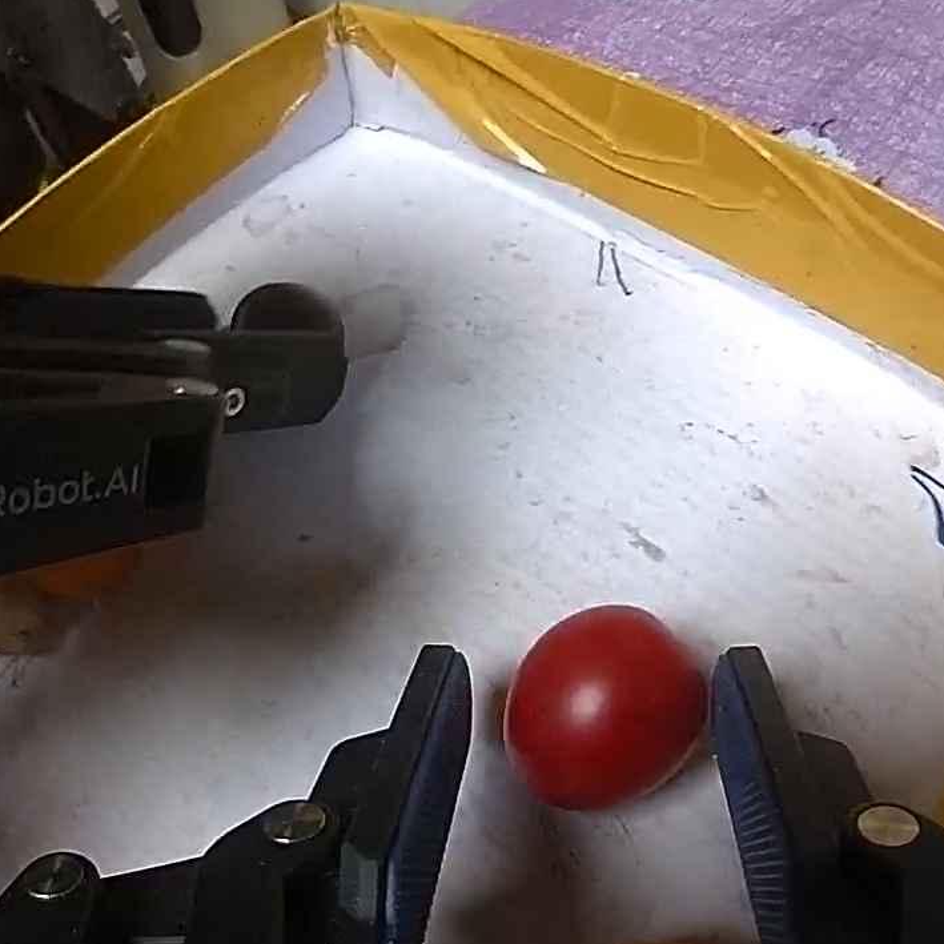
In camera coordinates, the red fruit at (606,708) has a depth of 10.3 centimetres.
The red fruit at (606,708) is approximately 2.9 centimetres in width.
